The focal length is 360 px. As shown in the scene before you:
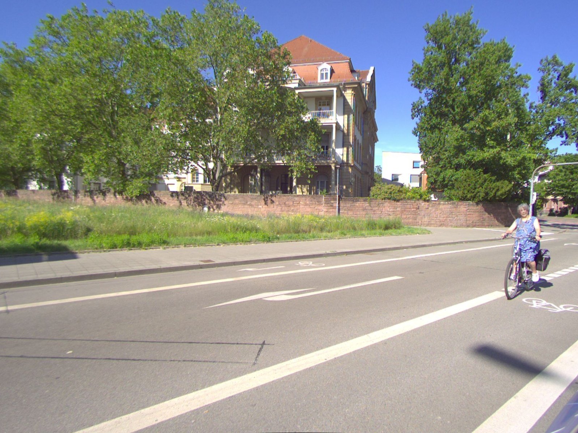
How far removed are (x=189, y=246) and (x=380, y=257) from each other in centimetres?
640

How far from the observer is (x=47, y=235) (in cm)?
1132

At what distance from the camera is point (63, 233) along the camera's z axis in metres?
11.7

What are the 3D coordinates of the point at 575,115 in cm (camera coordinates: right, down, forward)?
(2387, -809, 2890)

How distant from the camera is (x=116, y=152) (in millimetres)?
34138

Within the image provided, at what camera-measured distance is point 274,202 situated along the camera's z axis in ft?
102

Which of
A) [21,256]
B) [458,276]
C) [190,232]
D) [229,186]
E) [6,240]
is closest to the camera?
[458,276]

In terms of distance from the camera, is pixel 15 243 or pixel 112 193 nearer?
pixel 15 243

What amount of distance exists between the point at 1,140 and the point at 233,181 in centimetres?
2448

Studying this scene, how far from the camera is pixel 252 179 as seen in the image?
43.1m

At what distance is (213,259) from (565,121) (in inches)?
1324

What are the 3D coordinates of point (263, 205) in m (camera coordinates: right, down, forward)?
(-2.18, -0.96, 31.37)

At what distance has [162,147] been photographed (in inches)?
1095

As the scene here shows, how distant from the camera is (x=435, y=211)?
30.3 meters

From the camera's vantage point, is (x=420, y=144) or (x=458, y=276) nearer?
(x=458, y=276)

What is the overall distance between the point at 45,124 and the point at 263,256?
34653 mm

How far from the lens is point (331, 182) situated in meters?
42.5

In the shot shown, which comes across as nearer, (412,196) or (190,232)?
(190,232)

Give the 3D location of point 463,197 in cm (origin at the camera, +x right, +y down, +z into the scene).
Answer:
(1587, -163, 3198)

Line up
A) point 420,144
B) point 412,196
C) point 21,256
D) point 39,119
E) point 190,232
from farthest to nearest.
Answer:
point 420,144 → point 39,119 → point 412,196 → point 190,232 → point 21,256

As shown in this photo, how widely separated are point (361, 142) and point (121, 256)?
45.6m

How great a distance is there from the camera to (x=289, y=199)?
3065 cm

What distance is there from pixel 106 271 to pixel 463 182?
31594 millimetres
